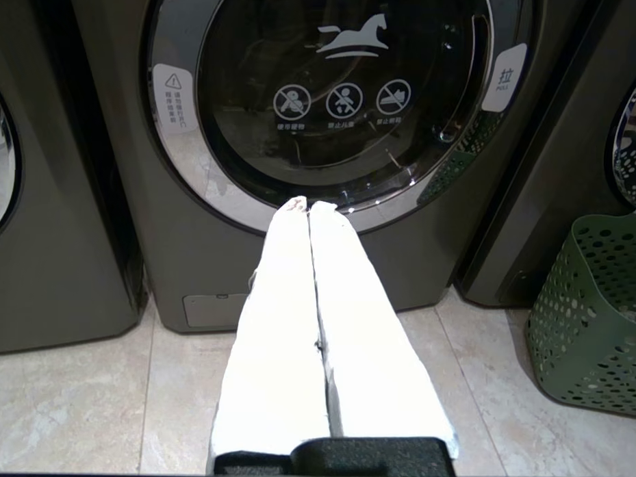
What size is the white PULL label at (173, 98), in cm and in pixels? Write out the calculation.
Real size ≈ 9.1 cm
Edge pixels: (170, 65), (178, 133)
Size in pixels = √((178 − 170)² + (133 − 65)²) = 68 px
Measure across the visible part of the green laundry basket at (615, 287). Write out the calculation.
Real size ≈ 38.1 cm
Edge pixels: (615, 217), (615, 412)
Size in pixels = 412 − 217 = 195 px
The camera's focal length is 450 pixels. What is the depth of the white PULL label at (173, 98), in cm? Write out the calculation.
Depth = focal length × real size ÷ size in pixels = 450 × 9.1 ÷ 68 = 60.2 cm
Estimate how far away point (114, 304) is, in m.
0.926
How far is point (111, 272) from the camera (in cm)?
87.0
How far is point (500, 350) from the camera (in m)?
0.991
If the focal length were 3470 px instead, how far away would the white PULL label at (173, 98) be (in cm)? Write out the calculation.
Depth = focal length × real size ÷ size in pixels = 3470 × 9.1 ÷ 68 = 464.4 cm
